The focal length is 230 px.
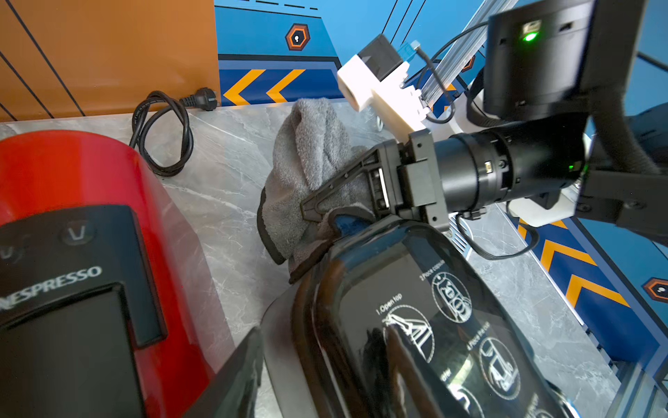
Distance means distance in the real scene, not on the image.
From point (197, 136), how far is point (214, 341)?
0.962 ft

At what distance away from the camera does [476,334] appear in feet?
0.36

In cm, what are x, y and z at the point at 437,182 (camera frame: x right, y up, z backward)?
(7.5, 1.4, -15.8)

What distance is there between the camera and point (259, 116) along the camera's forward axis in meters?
0.45

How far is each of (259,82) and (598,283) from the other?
813mm

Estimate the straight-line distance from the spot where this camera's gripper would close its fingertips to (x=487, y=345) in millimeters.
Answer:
77

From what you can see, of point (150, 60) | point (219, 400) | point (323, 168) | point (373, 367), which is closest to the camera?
point (219, 400)

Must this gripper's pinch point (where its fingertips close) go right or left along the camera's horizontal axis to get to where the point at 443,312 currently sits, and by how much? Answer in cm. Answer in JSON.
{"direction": "right", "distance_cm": 5.5}

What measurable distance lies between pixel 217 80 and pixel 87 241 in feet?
1.25

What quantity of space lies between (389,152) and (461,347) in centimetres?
11.8

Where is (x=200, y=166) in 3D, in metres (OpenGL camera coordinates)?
(-0.198, 0.057, -0.366)

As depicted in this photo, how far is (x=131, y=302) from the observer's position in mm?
110

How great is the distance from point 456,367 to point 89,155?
0.22 m

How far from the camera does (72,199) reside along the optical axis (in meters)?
0.12

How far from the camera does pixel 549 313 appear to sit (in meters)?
0.46

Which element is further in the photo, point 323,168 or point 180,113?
point 180,113

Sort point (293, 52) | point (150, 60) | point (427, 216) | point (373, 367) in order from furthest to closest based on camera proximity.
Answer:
1. point (293, 52)
2. point (150, 60)
3. point (427, 216)
4. point (373, 367)

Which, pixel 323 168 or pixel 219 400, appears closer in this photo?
pixel 219 400

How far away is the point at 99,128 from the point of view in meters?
0.34

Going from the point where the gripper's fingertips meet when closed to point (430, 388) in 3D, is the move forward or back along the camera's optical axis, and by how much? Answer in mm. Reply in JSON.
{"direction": "back", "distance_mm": 32}

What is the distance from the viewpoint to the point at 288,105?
48.7cm

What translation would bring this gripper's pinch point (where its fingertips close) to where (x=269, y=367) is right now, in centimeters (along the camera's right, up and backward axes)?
(-4.0, -5.4, -6.6)

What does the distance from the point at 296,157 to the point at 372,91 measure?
80 millimetres

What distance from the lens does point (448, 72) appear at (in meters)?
0.65

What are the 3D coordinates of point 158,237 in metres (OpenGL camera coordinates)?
(-0.108, -0.019, -0.150)

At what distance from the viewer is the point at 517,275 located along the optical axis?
0.48 meters

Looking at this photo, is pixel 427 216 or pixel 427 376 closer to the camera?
pixel 427 376
